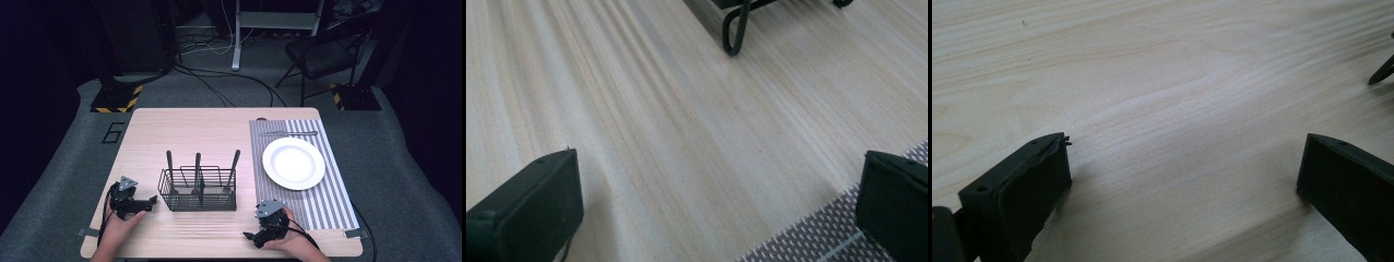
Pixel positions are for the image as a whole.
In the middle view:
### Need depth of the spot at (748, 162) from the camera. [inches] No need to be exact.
The depth is 4 in.

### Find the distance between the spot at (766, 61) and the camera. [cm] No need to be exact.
Depth: 13 cm.

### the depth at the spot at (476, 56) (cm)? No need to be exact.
Roughly 13 cm.

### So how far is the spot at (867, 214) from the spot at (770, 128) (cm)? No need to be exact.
It's about 4 cm.

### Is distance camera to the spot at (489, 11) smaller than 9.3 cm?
no

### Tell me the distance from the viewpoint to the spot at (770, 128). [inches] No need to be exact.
5 in or so.

